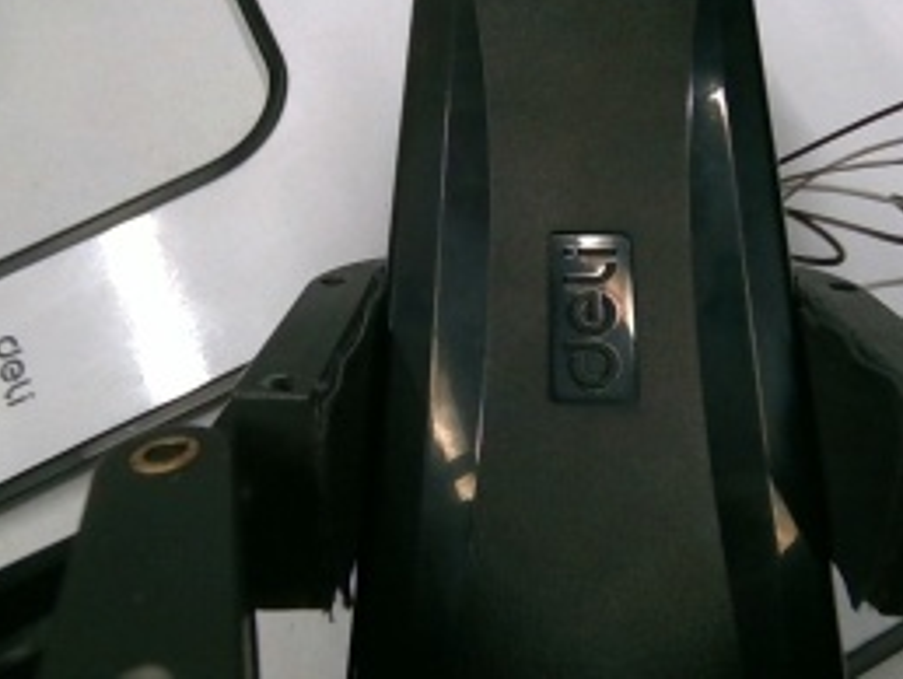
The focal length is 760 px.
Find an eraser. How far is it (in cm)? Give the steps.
Position in the image: (582, 260)
Edges: (393, 301), (789, 301)
Span in pixels = 789 - 393 = 396 px
Real span ~ 4.0 cm
Distance from the camera = focal length * real span / span in pixels = 760 * 4.0 / 396 = 7.7 cm
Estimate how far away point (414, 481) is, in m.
0.071
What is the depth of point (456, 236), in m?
0.078
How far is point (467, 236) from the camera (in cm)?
7.8
